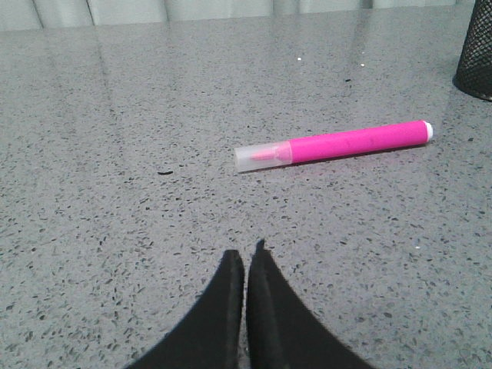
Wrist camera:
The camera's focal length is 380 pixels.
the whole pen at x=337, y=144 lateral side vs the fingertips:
right
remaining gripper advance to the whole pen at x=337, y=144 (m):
0.13
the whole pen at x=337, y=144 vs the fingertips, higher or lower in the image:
higher
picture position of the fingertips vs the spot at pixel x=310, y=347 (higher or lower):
higher
